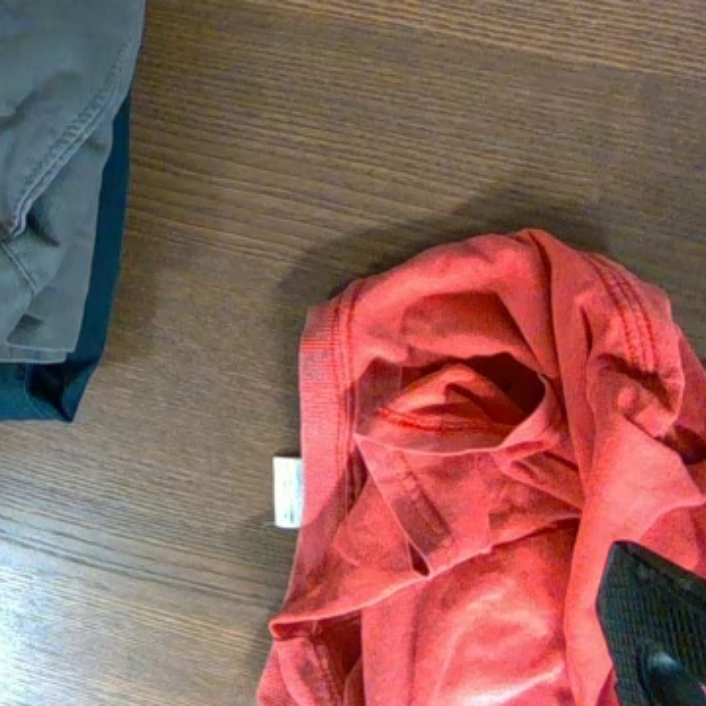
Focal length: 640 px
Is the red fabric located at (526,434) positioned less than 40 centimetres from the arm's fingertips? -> yes
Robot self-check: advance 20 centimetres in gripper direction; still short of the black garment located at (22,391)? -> no
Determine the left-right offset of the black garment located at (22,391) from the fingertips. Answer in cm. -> 10.7 to the left
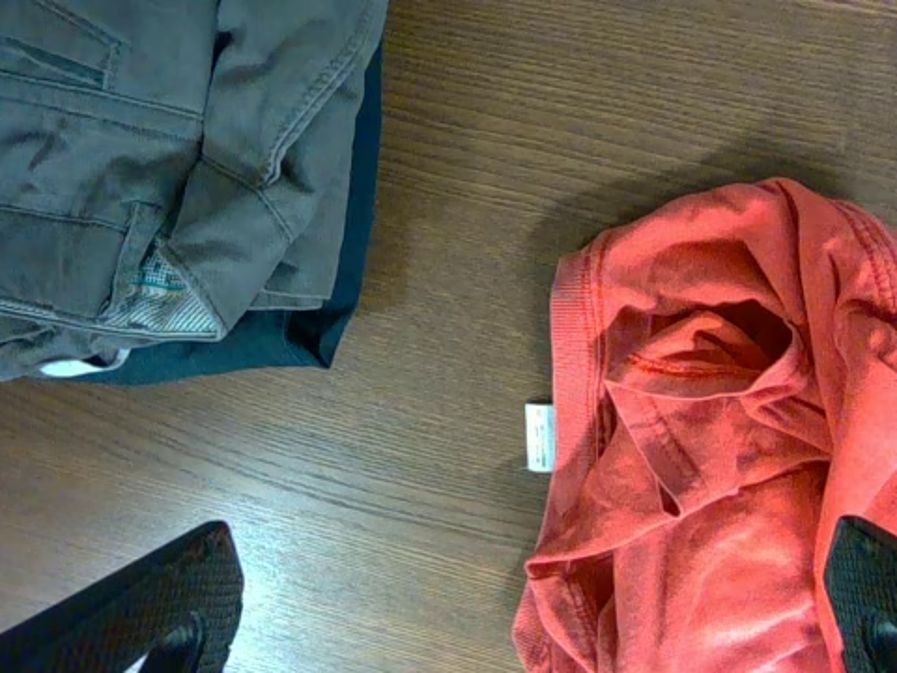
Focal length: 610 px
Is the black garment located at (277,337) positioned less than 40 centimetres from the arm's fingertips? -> yes
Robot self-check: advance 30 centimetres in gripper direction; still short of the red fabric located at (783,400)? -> no
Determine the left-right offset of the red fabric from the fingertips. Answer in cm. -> 10.1 to the right
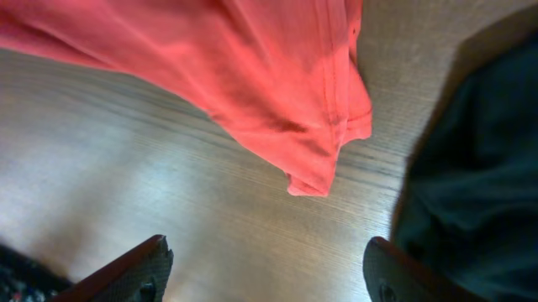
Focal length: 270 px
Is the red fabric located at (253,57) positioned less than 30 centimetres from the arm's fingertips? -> yes
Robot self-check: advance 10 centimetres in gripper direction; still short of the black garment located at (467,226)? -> no
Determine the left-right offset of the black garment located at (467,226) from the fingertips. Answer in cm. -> 12.2 to the right
